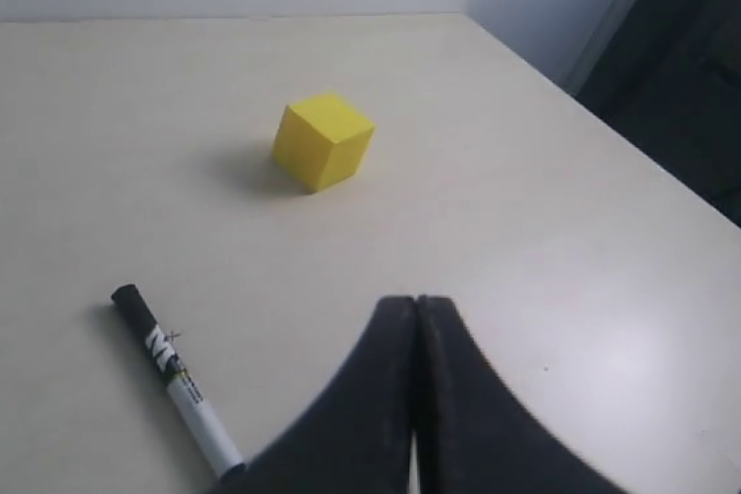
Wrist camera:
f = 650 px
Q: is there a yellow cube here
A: yes
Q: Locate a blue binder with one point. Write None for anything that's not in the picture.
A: None
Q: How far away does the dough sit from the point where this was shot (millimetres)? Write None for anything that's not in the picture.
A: None
